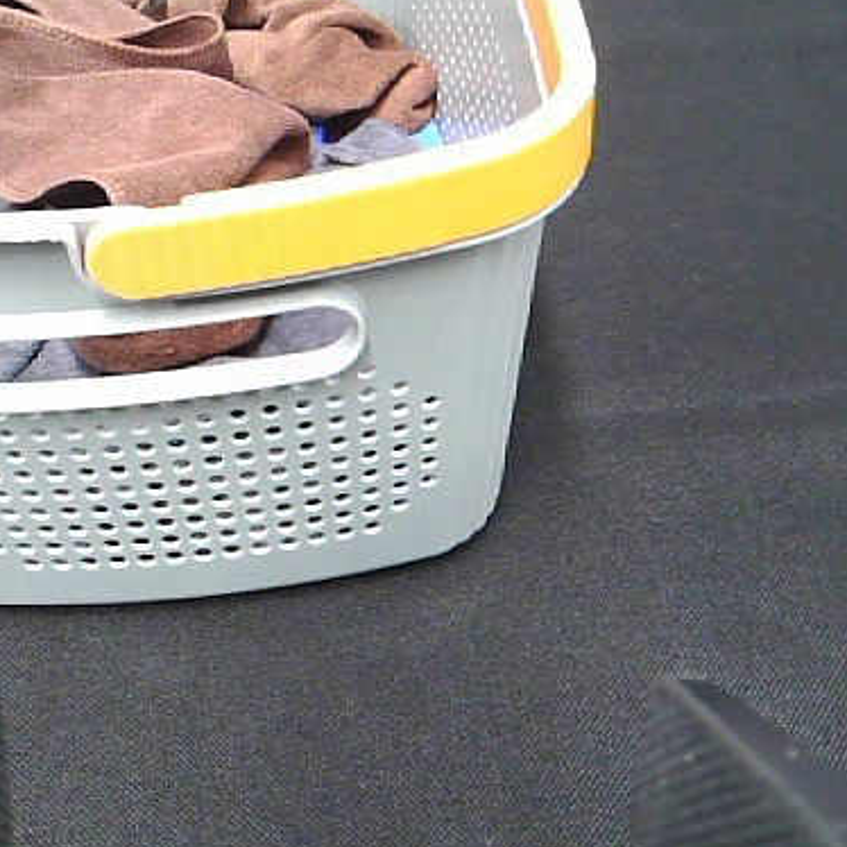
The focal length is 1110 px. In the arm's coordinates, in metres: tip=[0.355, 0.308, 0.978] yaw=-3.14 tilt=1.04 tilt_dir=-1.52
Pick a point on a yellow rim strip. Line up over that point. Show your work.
Yellow rim strip: pixel (345, 209)
Going straight down, the gripper lands: below the picture
Offset right in the picture ≈ 0.003 m
Offset up in the picture ≈ 0.175 m
Picture right, in the arm's axes = (cos(yaw), sin(yaw)) = (cos(-3.14), sin(-3.14)) = (-1.000, -0.002)
Picture up, in the arm's axes = (-sin(yaw), cos(yaw)) = (0.002, -1.000)
Move = offset right · picture right + offset up · picture up = 0.003 · (-1.000, -0.002) + 0.175 · (0.002, -1.000) = (-0.003, -0.175) m
Target = tip + move = (0.355, 0.308) + (-0.003, -0.175) = (0.352, 0.133) m
Distance to move = √((-0.003)² + (-0.175)²) = 0.175 m
Lined up to begin with (within 0.02 m)? 0.175 ≥ 0.02, so no
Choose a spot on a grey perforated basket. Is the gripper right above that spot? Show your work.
Grey perforated basket: pixel (234, 460)
Going straight down, the gripper lands: below the picture
Offset right in the picture ≈ -0.036 m
Offset up in the picture ≈ 0.176 m
Picture right, in the arm's axes = (cos(yaw), sin(yaw)) = (cos(-3.14), sin(-3.14)) = (-1.000, -0.002)
Picture up, in the arm's axes = (-sin(yaw), cos(yaw)) = (0.002, -1.000)
Move = offset right · picture right + offset up · picture up = -0.036 · (-1.000, -0.002) + 0.176 · (0.002, -1.000) = (0.036, -0.176) m
Target = tip + move = (0.355, 0.308) + (0.036, -0.176) = (0.391, 0.132) m
Distance to move = √(0.036² + (-0.176)²) = 0.180 m
Lined up (within 0.02 m)? 0.180 ≥ 0.02, so no
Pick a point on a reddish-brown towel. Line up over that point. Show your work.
Reddish-brown towel: pixel (107, 98)
Going straight down, the gripper lands: below the picture
Offset right in the picture ≈ -0.091 m
Offset up in the picture ≈ 0.342 m
Picture right, in the arm's axes = (cos(yaw), sin(yaw)) = (cos(-3.14), sin(-3.14)) = (-1.000, -0.002)
Picture up, in the arm's axes = (-sin(yaw), cos(yaw)) = (0.002, -1.000)
Move = offset right · picture right + offset up · picture up = -0.091 · (-1.000, -0.002) + 0.342 · (0.002, -1.000) = (0.092, -0.342) m
Target = tip + move = (0.355, 0.308) + (0.092, -0.342) = (0.447, -0.034) m
Distance to move = √(0.092² + (-0.342)²) = 0.354 m
Lined up to begin with (within 0.02 m)? 0.354 ≥ 0.02, so no
